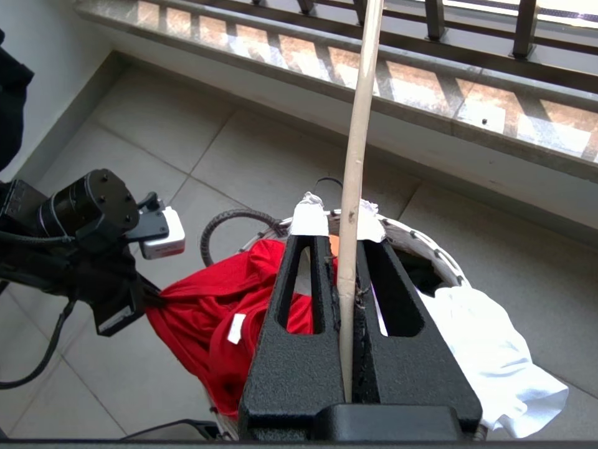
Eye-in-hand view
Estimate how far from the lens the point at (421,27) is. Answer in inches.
Approximately 23.9 inches

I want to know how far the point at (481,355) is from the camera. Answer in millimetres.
Approximately 375 millimetres

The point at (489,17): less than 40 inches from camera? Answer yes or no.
Yes

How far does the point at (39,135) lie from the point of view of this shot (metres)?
Approximately 1.343 metres

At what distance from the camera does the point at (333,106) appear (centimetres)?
Approximately 77.5 centimetres

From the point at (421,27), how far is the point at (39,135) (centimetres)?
Approximately 128.3 centimetres

